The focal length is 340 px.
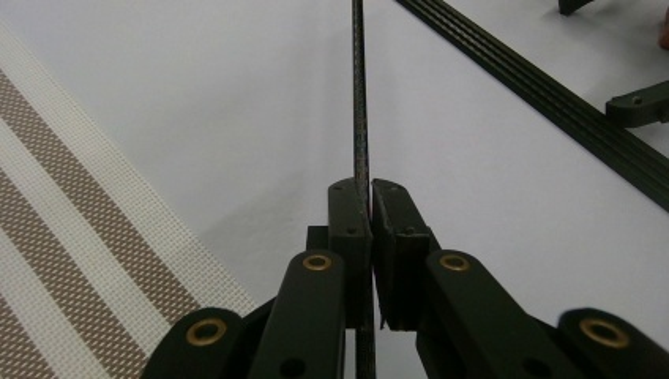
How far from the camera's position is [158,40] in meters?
0.169

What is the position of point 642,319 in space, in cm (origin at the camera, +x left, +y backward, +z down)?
(-12.5, -13.7, 5.3)

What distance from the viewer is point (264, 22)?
0.592 feet

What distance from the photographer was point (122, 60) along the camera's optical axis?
0.161m

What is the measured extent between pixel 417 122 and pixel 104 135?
140mm

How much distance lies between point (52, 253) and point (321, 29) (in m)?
0.157

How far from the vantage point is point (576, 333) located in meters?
0.054

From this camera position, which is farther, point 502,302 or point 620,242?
point 620,242

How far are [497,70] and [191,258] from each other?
6.85 inches

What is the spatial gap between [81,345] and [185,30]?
0.145m

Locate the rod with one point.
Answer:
(360,95)

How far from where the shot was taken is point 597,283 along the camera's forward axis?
0.464 feet

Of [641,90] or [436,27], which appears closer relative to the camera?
[641,90]

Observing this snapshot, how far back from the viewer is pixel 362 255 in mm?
77

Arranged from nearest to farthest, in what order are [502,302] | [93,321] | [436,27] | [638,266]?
[502,302]
[93,321]
[638,266]
[436,27]

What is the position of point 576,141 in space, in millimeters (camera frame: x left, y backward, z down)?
(-123, -171, -24)

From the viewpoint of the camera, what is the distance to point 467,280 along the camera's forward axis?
6.5cm

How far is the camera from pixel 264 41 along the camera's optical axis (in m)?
0.175
